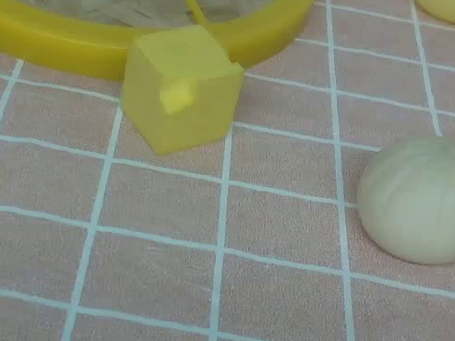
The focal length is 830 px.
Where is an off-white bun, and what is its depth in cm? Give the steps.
Position in the image: (426, 200)
Opposite edges: (427, 137), (427, 264)
Size in the image = 264 - 137 = 127 px
Physical size ~ 5.1 cm
Depth = focal length * physical size / size in the image = 830 * 5.1 / 127 = 33.3 cm
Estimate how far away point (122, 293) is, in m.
0.30
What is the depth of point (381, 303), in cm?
31.9
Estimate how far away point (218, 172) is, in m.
0.36
